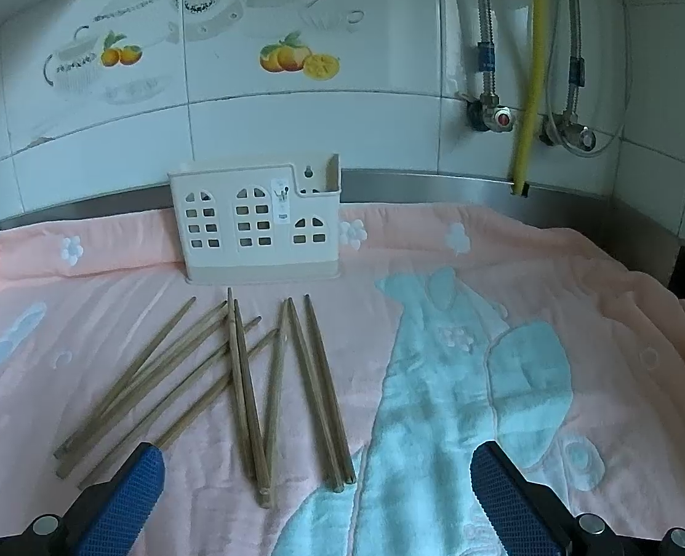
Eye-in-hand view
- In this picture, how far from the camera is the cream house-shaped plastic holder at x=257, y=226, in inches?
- 16.6 inches
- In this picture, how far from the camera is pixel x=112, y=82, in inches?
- 16.1 inches
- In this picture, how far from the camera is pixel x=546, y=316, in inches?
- 15.2 inches
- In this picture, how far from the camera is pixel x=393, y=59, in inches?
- 17.2 inches
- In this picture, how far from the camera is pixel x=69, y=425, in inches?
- 9.2 inches
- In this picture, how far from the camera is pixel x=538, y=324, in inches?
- 14.7 inches
